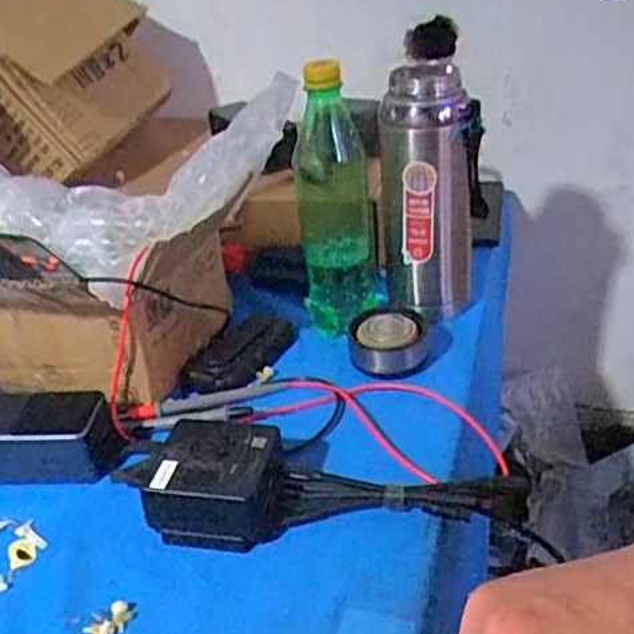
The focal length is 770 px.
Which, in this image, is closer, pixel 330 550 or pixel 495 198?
pixel 330 550

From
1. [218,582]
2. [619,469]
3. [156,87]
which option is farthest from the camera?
[619,469]

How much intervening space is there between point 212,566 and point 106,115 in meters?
0.547

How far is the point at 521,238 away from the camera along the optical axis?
1.000m

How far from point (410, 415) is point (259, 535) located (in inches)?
7.66

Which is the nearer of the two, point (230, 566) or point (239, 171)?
point (230, 566)

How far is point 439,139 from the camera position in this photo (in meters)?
0.636

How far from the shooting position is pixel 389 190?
0.681m

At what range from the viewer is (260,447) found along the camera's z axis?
0.510 m

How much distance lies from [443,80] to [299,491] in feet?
1.136

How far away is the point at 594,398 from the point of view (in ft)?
4.174

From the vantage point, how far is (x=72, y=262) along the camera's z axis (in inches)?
28.33

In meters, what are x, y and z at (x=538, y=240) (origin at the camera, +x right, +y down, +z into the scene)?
(0.289, -0.099, 1.007)

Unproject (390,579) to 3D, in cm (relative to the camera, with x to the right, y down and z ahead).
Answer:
(4.5, 16.1, 47.1)

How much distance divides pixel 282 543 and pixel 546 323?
2.493 ft

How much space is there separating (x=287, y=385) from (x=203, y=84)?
53.6 centimetres

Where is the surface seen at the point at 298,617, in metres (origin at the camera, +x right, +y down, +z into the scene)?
(-0.011, 0.178, 0.455)

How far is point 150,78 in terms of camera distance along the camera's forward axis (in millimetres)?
868

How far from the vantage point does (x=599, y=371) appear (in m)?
1.242

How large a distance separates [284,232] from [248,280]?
0.246 feet

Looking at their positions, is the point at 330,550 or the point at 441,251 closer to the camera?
the point at 330,550

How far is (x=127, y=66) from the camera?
0.867 meters

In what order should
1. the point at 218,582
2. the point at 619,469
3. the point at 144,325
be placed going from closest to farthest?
the point at 218,582
the point at 144,325
the point at 619,469
